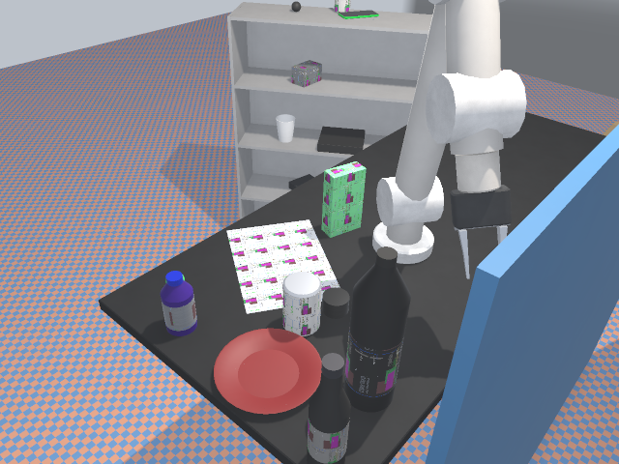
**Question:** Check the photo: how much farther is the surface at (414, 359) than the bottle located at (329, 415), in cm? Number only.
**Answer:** 28.0

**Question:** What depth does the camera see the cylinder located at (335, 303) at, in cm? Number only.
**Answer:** 110.1

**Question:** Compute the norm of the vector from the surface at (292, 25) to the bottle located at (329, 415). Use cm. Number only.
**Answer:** 200.8

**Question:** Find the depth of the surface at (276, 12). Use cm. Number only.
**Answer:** 225.6

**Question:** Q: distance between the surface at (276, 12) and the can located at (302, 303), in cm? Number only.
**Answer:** 161.9

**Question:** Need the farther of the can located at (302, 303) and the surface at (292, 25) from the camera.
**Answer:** surface at (292, 25)

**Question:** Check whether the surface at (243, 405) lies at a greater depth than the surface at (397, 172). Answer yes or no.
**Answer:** no

